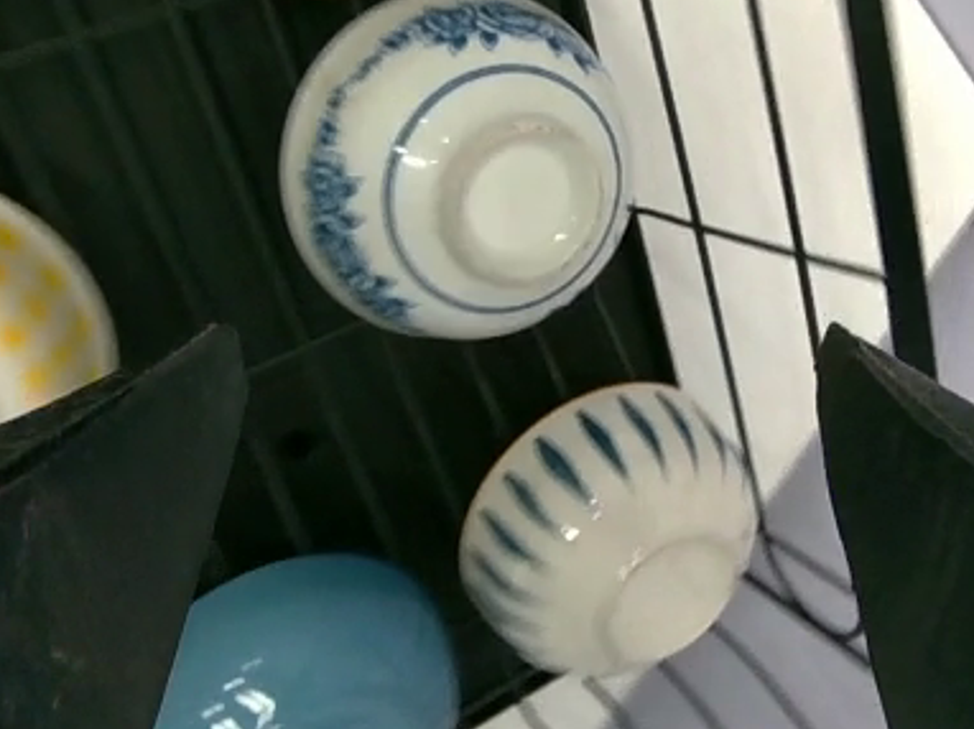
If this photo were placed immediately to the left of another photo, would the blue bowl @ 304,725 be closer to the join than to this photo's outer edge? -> no
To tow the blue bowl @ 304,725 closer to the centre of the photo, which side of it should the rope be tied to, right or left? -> right
